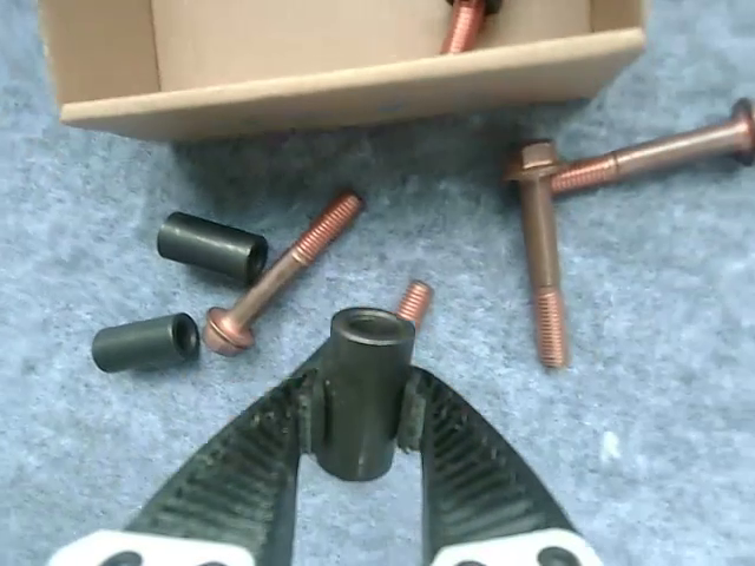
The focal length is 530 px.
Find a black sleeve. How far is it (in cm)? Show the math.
Pixel: (360, 383)
Edge pixels: (334, 476), (364, 306)
Span in the image = sqrt((364 - 334)^2 + (476 - 306)^2) = 173 px
Real span: about 3.8 cm
Distance = focal length * real span / span in the image = 530 * 3.8 / 173 = 11.6 cm
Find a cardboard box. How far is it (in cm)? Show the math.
Pixel: (353, 87)
Edge pixels: (52, 70), (618, 70)
Span in the image = 618 - 52 = 566 px
Real span: about 15.2 cm
Distance = focal length * real span / span in the image = 530 * 15.2 / 566 = 14.2 cm
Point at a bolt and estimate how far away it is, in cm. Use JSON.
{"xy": [461, 22], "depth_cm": 16.1}
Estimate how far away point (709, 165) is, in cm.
16.7
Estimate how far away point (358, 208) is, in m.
0.19
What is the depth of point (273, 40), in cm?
18.4
